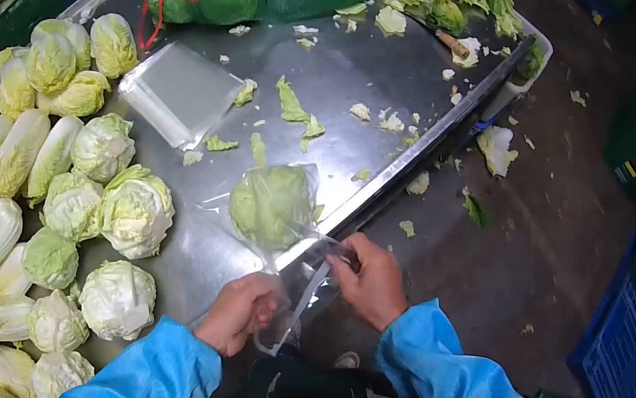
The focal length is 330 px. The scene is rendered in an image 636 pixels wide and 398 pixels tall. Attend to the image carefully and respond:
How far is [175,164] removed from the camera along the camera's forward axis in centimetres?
61.3

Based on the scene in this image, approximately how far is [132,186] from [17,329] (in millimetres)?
391

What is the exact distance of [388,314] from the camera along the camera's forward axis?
0.336 metres

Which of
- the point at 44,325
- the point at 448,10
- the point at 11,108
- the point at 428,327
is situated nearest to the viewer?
the point at 428,327

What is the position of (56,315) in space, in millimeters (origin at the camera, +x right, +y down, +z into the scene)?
(-450, 206, 419)

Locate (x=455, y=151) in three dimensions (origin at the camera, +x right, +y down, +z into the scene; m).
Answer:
(0.626, -0.211, 1.391)

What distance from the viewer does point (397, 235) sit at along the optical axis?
1.329 meters

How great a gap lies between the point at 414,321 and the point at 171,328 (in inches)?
10.25

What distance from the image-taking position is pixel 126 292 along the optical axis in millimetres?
427

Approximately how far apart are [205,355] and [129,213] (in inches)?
11.00

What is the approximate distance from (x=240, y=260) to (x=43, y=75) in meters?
0.593

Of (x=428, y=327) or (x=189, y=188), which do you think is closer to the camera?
(x=428, y=327)

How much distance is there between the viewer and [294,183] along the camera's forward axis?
48.4 centimetres

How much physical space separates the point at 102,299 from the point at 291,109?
478 mm

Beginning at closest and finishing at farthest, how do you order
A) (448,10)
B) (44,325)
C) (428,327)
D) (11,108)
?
(428,327) < (44,325) < (11,108) < (448,10)

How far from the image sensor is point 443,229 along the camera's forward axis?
52.88 inches

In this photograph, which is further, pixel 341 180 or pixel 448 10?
pixel 448 10

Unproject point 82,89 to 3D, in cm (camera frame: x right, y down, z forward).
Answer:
(-50.3, -25.4, 56.4)

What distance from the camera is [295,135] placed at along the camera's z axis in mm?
614

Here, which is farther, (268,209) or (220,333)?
(268,209)

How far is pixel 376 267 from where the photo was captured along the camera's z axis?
0.349 metres

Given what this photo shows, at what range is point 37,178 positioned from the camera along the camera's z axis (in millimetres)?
514

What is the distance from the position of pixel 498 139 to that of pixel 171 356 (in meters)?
1.580
